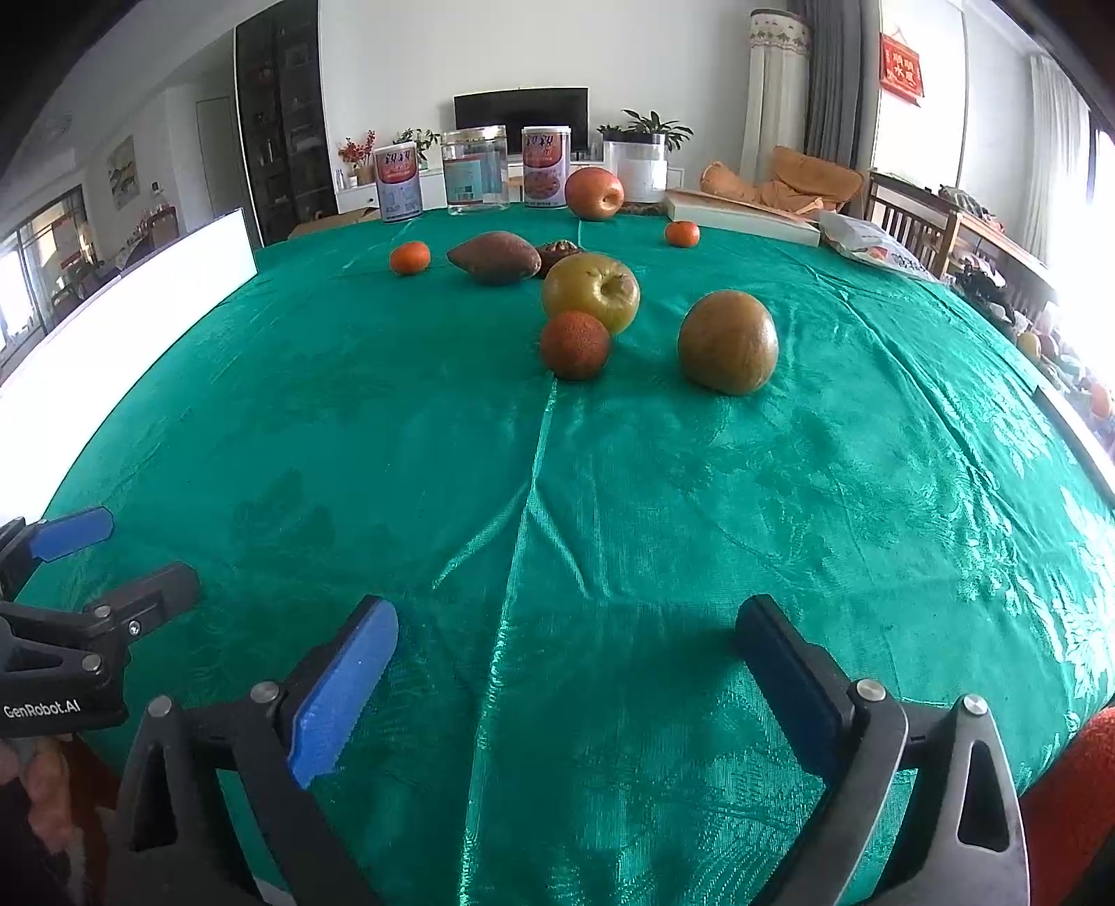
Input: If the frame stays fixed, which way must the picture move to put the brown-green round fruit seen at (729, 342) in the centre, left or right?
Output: Left
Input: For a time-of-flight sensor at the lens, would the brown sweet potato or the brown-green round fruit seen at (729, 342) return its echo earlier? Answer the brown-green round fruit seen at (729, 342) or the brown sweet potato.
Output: The brown-green round fruit
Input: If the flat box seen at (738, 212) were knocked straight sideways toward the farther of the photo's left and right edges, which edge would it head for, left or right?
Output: Left
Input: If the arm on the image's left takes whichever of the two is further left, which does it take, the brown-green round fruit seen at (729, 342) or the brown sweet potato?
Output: The brown sweet potato
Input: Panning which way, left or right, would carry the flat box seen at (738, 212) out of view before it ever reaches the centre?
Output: Left
